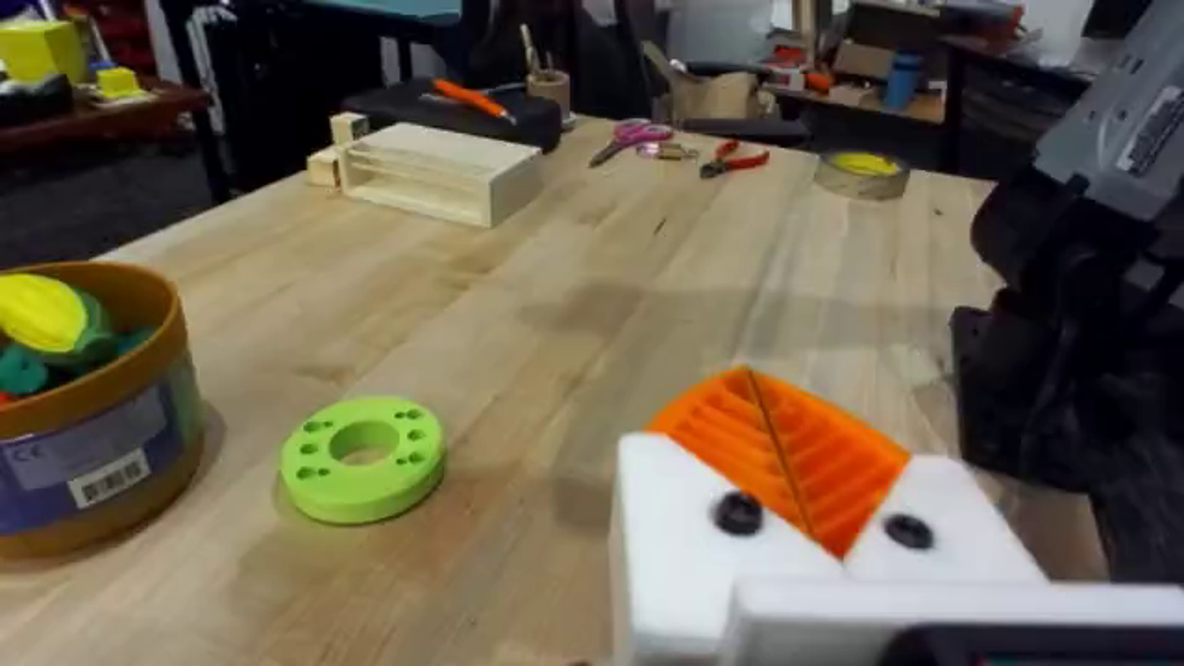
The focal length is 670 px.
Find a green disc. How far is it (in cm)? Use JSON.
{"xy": [363, 450], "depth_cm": 39.5}
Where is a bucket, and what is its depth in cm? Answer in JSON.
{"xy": [100, 437], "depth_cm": 30.3}
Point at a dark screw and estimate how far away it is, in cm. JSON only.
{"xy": [737, 509], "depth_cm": 11.5}
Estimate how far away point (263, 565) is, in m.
0.330
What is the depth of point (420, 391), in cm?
44.9
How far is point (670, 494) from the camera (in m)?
0.121
